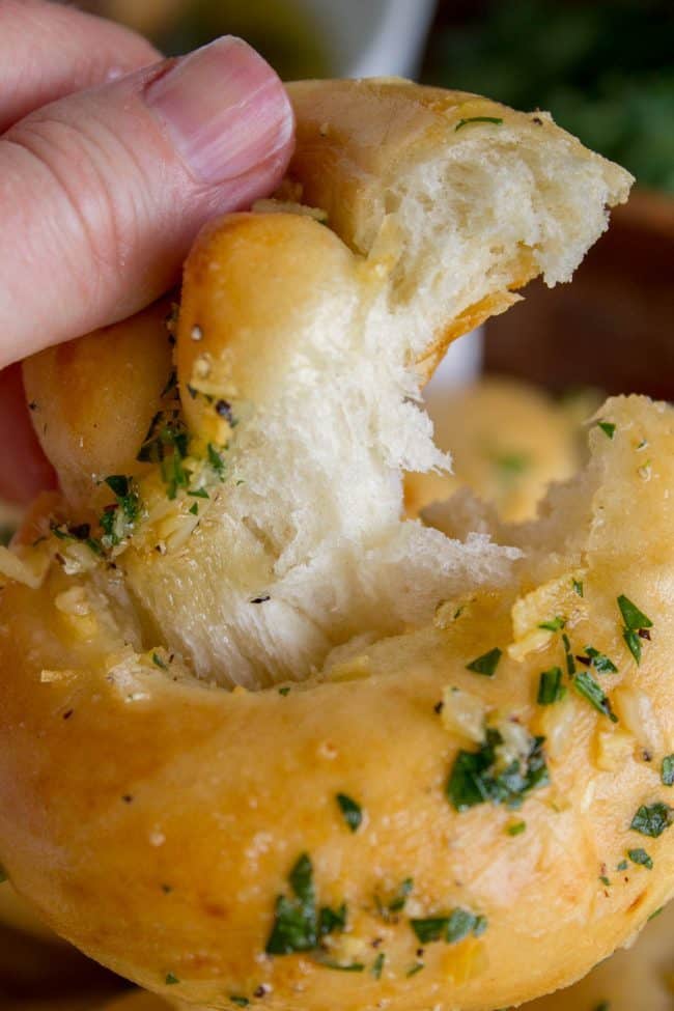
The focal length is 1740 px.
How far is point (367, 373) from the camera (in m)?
0.20
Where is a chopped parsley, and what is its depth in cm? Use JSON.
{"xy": [303, 916], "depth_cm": 18.2}
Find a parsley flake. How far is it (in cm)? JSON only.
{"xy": [494, 779], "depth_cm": 18.4}
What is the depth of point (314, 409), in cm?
19.3
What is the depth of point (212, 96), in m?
0.21
